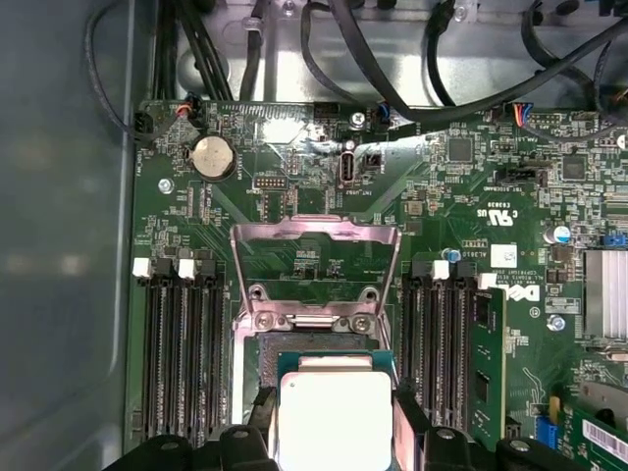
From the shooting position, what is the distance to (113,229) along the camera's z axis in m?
0.179

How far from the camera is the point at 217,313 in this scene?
18.9cm

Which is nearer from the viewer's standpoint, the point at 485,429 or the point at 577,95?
the point at 485,429

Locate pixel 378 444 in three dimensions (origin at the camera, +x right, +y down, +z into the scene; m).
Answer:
(0.025, 0.078, 0.148)

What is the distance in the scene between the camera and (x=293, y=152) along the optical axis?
7.67 inches

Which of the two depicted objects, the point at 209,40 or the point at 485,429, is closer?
the point at 485,429

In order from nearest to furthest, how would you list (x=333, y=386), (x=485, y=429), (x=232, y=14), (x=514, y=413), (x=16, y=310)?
(x=16, y=310)
(x=333, y=386)
(x=485, y=429)
(x=514, y=413)
(x=232, y=14)

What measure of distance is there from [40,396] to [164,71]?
0.167m

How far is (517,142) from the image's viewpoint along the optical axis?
0.196 meters

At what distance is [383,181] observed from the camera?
19.5cm

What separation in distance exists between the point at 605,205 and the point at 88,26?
250 millimetres

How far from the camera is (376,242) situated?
193 millimetres

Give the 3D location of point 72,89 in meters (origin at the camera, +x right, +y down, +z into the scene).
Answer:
(-0.091, -0.057, 0.145)

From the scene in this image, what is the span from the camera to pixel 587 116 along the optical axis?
0.196 m

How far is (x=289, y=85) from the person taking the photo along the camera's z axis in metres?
0.210

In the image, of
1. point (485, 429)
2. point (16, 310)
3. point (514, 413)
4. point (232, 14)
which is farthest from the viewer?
point (232, 14)

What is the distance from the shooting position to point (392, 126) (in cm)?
19.6

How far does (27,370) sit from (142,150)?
111 mm

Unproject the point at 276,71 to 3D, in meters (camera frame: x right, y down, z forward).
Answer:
(-0.020, -0.092, 0.211)

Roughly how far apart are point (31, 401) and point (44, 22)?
4.99 inches

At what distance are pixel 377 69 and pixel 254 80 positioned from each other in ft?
0.285

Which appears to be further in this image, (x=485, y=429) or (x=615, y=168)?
(x=615, y=168)

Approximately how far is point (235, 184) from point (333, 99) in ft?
0.230
